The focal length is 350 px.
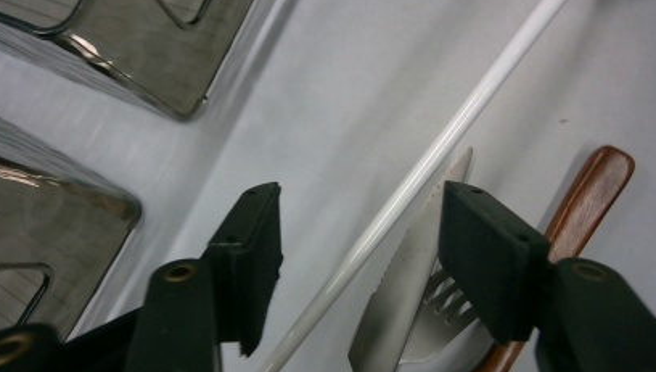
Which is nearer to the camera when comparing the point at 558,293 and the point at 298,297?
the point at 558,293

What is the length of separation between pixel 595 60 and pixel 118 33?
198 mm

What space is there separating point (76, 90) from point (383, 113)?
174 mm

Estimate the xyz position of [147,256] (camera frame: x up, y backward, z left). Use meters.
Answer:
(-0.035, -0.171, 0.088)

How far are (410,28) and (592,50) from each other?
8.3 cm

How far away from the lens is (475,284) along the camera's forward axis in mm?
84

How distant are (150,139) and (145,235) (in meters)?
0.050

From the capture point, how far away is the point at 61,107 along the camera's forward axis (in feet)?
0.648

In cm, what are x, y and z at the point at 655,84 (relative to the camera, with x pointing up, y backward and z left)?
(4.4, -14.8, -14.2)

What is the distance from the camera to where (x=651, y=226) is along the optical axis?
138 millimetres

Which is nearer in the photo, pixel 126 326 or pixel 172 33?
pixel 126 326

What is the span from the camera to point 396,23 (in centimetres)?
17.4

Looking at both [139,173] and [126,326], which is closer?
[126,326]

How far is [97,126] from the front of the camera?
0.627 ft

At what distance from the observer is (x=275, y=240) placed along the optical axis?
93 mm

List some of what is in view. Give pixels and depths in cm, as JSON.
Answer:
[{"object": "knife", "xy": [410, 272], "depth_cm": 14.1}, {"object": "chopstick", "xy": [425, 173], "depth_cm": 15.6}]

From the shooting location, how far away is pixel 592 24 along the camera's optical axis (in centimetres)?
15.8

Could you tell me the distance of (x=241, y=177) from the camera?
0.171 metres
